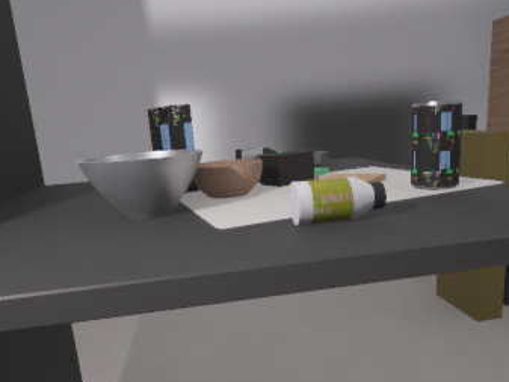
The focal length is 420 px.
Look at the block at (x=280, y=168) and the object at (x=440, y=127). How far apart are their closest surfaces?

~188 millimetres.

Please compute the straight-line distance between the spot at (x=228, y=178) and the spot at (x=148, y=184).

~152 millimetres.

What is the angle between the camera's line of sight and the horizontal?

~9 degrees.

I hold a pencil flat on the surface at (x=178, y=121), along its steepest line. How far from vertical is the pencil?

~1 degree.

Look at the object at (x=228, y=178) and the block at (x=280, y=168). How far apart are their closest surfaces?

~35 millimetres.

